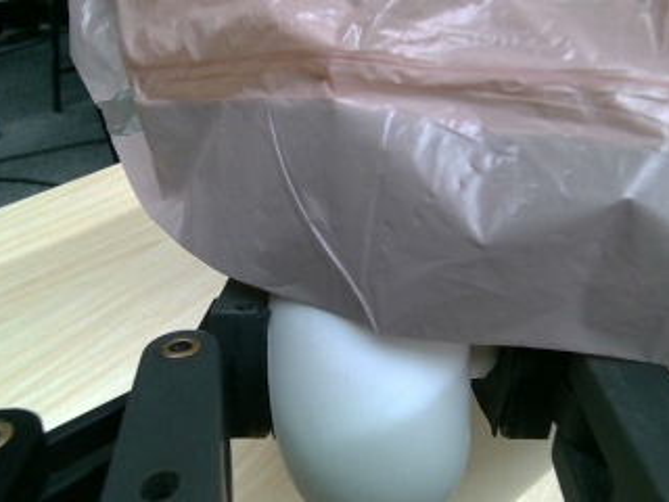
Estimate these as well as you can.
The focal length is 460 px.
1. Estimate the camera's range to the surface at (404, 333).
2.6 inches
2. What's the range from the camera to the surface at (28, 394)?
11.1 inches
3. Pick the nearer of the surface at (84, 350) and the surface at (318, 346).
The surface at (318, 346)
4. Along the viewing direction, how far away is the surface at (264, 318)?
3.0 inches
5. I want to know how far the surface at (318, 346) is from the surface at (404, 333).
0.5 inches
